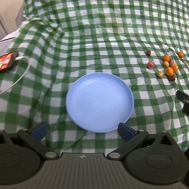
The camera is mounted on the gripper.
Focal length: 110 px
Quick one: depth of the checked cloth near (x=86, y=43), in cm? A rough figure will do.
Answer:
49 cm
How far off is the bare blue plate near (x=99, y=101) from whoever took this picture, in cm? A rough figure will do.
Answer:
33 cm
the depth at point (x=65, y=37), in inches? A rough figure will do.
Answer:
20 in
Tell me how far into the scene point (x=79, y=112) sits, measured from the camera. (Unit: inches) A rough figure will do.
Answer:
12 in
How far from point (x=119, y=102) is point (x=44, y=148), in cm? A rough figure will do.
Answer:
29 cm
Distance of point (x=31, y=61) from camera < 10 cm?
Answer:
no
